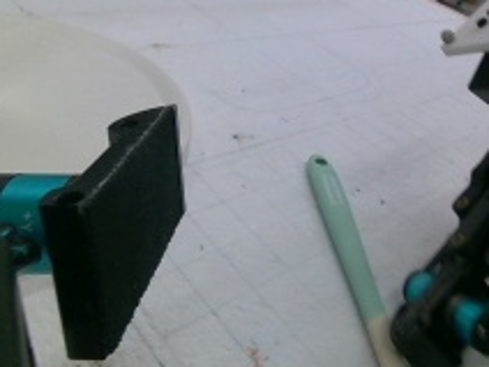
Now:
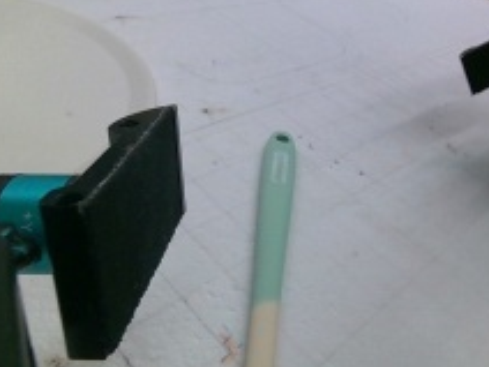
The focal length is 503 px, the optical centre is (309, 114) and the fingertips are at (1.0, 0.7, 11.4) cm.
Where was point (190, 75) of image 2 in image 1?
[221, 102]
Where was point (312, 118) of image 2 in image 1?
[336, 148]
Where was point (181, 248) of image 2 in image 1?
[212, 264]
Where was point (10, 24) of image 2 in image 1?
[58, 49]
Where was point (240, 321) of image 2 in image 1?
[266, 336]
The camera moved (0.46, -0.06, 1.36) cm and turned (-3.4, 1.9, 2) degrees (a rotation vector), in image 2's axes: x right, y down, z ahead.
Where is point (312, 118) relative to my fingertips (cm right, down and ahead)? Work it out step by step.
Match in image 1: (336, 148)
Lens distortion: small
Corrected for the turn = (336, 148) rotated by (3.4, -1.9, -2) degrees = (320, 117)
Parallax in x = 320 - 312 = 8 px, too small to triangulate
Estimated depth ≈ 29.2 cm
Right of the camera = (x - centre x) × depth / focal length = (312 - 309) × 29.2 / 503 = 0.2 cm
Down from the camera = (y - centre y) × depth / focal length = (118 - 114) × 29.2 / 503 = 0.2 cm
From the fingertips = (right, down, depth) - fingertips = (0.2, 0.2, 29.2) - (1.0, 0.7, 11.4) = (-0.8, -0.5, 17.8) cm
Between the fingers? no
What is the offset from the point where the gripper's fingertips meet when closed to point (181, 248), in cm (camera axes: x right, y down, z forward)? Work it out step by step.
Match in image 1: (212, 264)
Lens distortion: small
Corrected for the turn = (212, 264) rotated by (3.4, -1.9, -2) degrees = (201, 236)
Parallax in x = 201 - 181 = 20 px
Pixels from centre = 201 - 309 = -108 px
Depth = (focal length × move right - pixels from centre × move ahead) / parallax = (503 × 0.46 - (-108) × 1.36) / 20 = (231.38 - (-146.88)) / 20 = 378.26 / 20 = 18.9 cm
Right of the camera = (x - centre x) × depth / focal length = (181 - 309) × 18.9 / 503 = -4.8 cm
Down from the camera = (y - centre y) × depth / focal length = (248 - 114) × 18.9 / 503 = 5.0 cm
From the fingertips = (right, down, depth) - fingertips = (-4.8, 5.0, 18.9) - (1.0, 0.7, 11.4) = (-5.8, 4.3, 7.5) cm
Between the fingers? no
